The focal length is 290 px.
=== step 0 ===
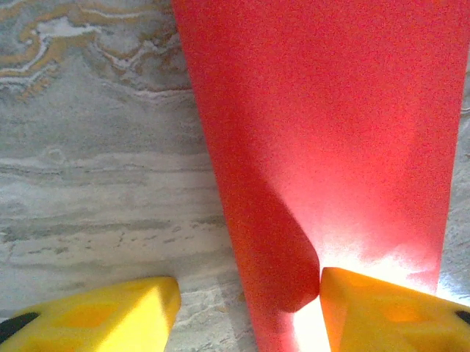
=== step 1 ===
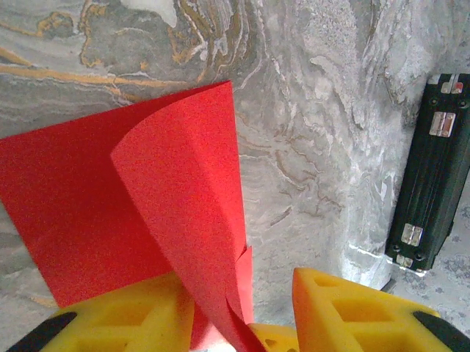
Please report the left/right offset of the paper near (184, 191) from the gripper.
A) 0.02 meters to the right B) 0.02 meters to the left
B
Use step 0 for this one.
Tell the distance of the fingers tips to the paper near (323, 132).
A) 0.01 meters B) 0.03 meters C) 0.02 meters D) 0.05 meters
D
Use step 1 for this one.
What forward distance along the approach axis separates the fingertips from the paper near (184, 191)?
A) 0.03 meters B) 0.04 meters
A
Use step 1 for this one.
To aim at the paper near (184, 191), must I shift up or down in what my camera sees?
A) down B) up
B
